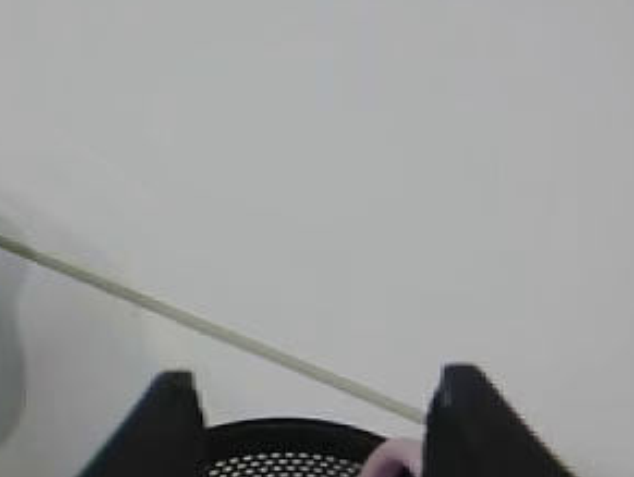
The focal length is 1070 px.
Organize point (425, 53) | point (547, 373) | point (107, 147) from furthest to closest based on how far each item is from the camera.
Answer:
point (425, 53) → point (107, 147) → point (547, 373)

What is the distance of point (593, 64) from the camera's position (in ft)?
1.432

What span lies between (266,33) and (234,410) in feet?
0.653

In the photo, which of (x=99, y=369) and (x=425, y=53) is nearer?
(x=99, y=369)

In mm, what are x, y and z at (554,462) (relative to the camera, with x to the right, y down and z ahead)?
(21, 20, 96)

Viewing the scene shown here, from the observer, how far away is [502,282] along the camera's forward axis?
35.4cm

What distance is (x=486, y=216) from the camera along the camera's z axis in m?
0.376

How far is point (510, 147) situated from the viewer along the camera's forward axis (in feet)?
1.319

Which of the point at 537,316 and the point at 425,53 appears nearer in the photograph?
the point at 537,316

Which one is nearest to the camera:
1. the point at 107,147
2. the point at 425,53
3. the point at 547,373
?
the point at 547,373

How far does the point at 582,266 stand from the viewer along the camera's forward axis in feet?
1.173

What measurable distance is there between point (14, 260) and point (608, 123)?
22.6 centimetres

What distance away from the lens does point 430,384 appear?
12.84 inches

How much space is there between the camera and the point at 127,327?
34.6cm

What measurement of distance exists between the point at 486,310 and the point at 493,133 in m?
0.089

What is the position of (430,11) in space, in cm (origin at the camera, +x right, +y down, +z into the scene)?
(5.0, -10.1, 46.9)

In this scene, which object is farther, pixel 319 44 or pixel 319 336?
pixel 319 44

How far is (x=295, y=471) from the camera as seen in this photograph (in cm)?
20.3

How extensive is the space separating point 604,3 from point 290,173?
17.5 centimetres

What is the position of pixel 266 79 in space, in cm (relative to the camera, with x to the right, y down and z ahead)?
(-2.1, -6.6, 43.8)

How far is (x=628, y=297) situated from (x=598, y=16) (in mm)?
164

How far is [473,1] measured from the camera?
475 millimetres

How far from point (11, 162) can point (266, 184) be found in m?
0.099
